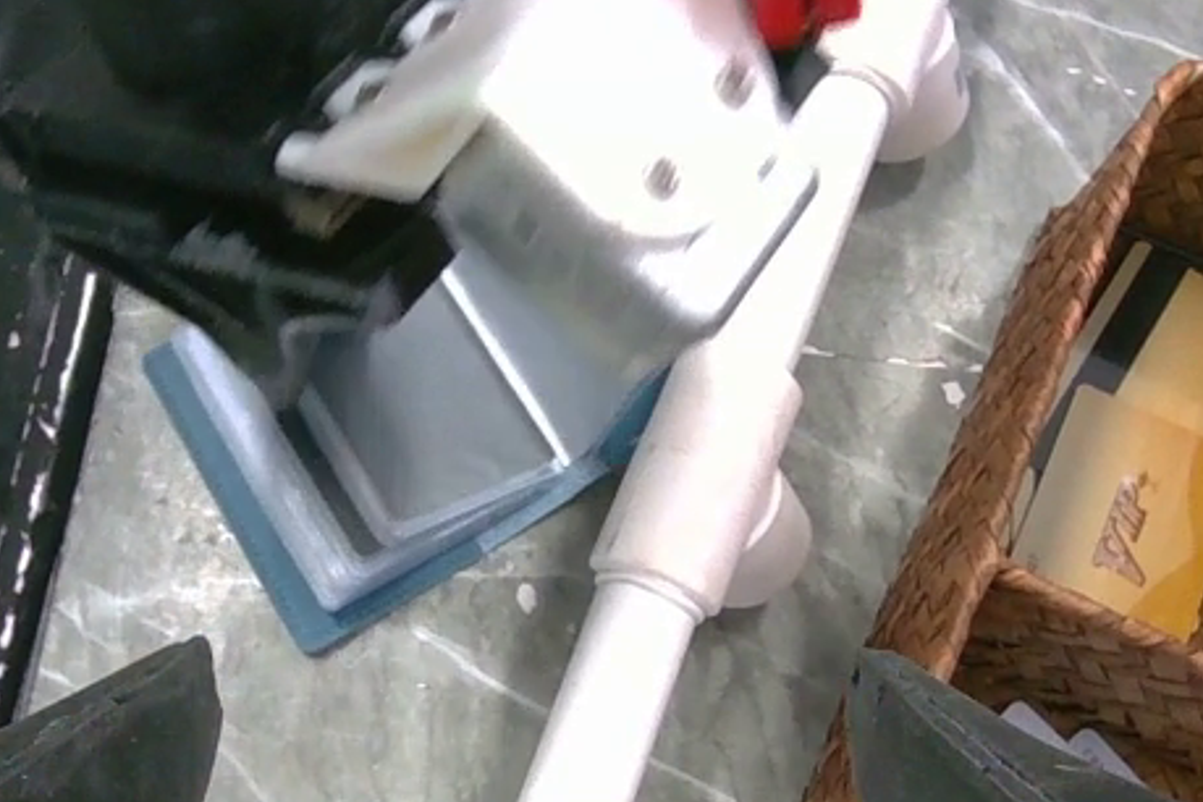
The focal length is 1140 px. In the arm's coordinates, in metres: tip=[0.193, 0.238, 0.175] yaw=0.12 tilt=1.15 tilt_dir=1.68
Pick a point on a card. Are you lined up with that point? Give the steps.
Card: pixel (1138, 491)
Going straight down, the gripper lands at: (534, 760)
Offset right in the image ≈ 0.173 m
Offset up in the image ≈ 0.081 m
Image right, in the arm's axes = (cos(yaw), sin(yaw)) = (cos(0.12), sin(0.12)) = (0.993, 0.120)
Image up, in the arm's axes = (-sin(yaw), cos(yaw)) = (-0.120, 0.993)
Move = offset right × image right + offset up × image up = 0.173 × (0.993, 0.120) + 0.081 × (-0.120, 0.993) = (0.162, 0.101) m
Goal = tip + move = (0.193, 0.238) + (0.162, 0.101) = (0.355, 0.339) m
Length of the move = √(0.162² + 0.101²) = 0.191 m
Lined up (within 0.02 m)? 0.191 ≥ 0.02, so no
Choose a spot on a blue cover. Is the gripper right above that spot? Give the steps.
Blue cover: pixel (321, 627)
Going straight down, the gripper lands at: (534, 760)
Offset right in the image ≈ -0.061 m
Offset up in the image ≈ 0.041 m
Image right, in the arm's axes = (cos(yaw), sin(yaw)) = (cos(0.12), sin(0.12)) = (0.993, 0.120)
Image up, in the arm's axes = (-sin(yaw), cos(yaw)) = (-0.120, 0.993)
Move = offset right × image right + offset up × image up = -0.061 × (0.993, 0.120) + 0.041 × (-0.120, 0.993) = (-0.065, 0.033) m
Goal = tip + move = (0.193, 0.238) + (-0.065, 0.033) = (0.128, 0.271) m
Length of the move = √((-0.065)² + 0.033²) = 0.073 m
Lined up (within 0.02 m)? 0.073 ≥ 0.02, so no
